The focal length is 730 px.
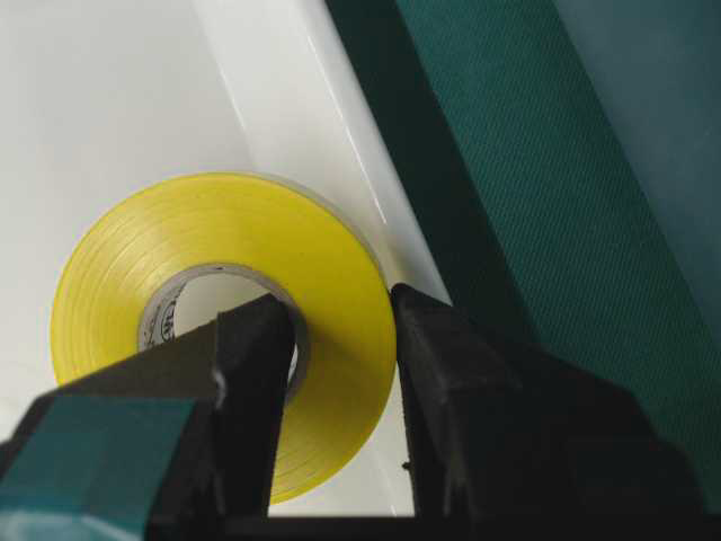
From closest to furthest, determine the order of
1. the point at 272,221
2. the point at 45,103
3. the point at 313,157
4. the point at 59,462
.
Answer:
the point at 59,462 → the point at 272,221 → the point at 313,157 → the point at 45,103

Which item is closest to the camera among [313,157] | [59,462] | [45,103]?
[59,462]

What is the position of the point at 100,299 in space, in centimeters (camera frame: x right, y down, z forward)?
(-4.6, 0.3, 13.2)

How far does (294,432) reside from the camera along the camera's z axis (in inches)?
5.40

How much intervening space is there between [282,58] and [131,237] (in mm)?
83

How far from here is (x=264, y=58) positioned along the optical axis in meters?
0.202

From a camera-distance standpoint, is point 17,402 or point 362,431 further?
point 17,402

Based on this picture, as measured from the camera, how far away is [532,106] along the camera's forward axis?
23.4 centimetres

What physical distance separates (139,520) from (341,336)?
0.205 feet

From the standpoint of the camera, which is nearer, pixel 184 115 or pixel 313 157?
pixel 313 157

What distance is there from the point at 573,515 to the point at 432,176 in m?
0.156

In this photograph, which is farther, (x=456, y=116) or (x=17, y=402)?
(x=456, y=116)

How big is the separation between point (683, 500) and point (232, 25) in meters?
0.182

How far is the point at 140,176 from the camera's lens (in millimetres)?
212

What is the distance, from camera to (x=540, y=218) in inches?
8.90

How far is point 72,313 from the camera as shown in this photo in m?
0.133

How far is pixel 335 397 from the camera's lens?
0.137 metres

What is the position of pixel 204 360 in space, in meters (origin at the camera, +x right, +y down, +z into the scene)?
(-0.021, 0.011, 0.104)

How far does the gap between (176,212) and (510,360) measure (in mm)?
64

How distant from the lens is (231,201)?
12.9 cm

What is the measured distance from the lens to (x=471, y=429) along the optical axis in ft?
0.283

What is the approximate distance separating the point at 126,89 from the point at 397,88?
0.082 m

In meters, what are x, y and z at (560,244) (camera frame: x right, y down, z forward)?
(0.063, -0.012, 0.225)
